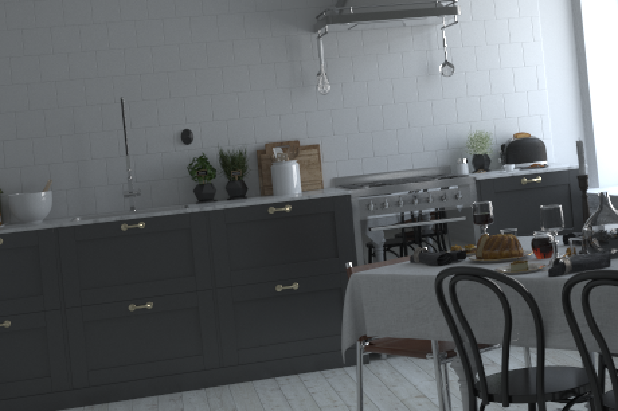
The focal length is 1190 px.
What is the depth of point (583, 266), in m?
4.05
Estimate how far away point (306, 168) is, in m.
7.53
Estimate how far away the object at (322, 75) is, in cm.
758.4
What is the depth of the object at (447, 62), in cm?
781.6
